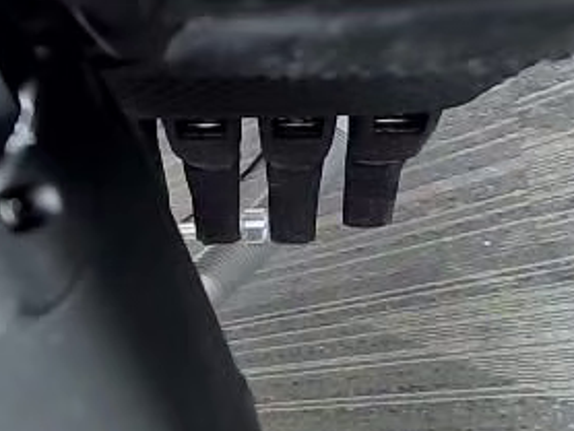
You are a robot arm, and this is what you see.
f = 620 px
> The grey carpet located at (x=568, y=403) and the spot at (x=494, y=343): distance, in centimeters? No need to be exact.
8 cm
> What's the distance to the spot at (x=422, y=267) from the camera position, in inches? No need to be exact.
26 in
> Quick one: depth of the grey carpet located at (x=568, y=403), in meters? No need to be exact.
0.58 m
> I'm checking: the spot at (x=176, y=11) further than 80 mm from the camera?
no
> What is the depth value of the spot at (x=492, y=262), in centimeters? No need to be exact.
63 cm
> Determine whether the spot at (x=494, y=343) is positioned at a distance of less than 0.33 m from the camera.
no
